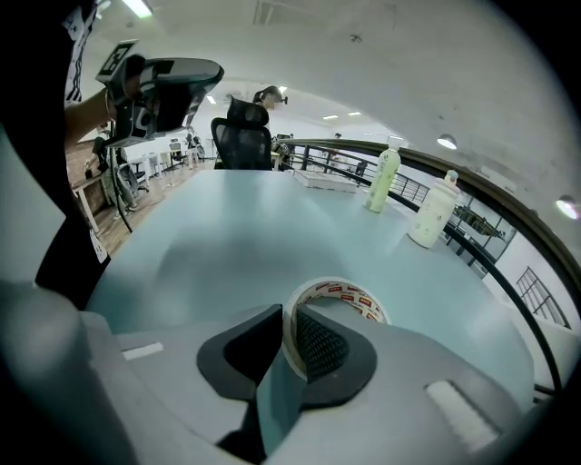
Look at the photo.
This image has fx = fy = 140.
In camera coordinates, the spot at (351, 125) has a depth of 170.1 in.
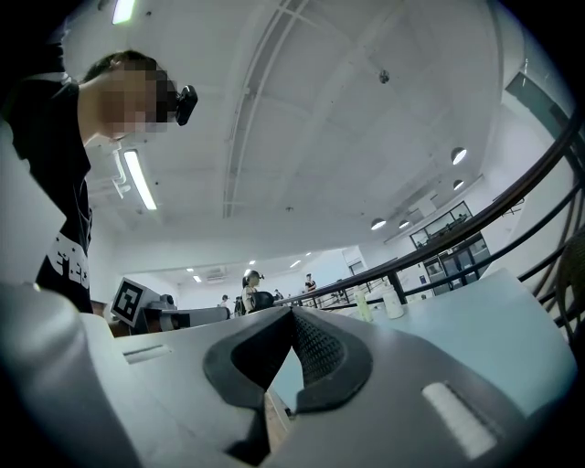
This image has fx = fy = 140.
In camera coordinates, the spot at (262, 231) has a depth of 150.1 in.
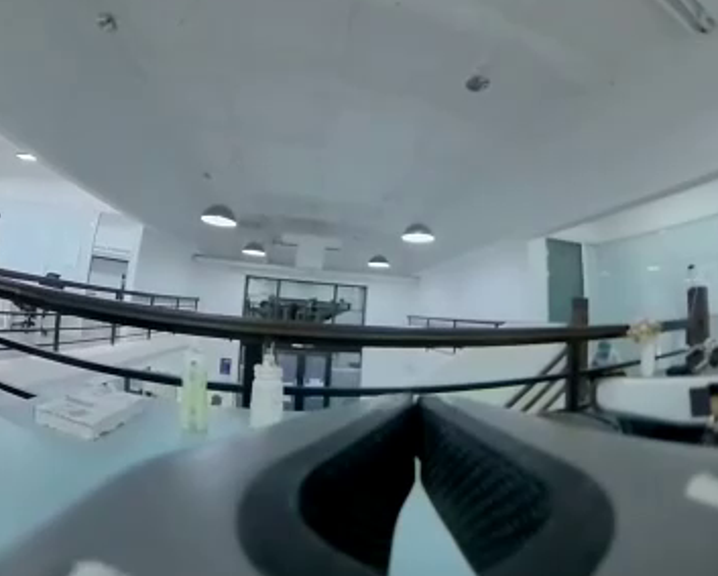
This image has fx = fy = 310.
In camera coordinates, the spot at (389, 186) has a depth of 209.2 in.
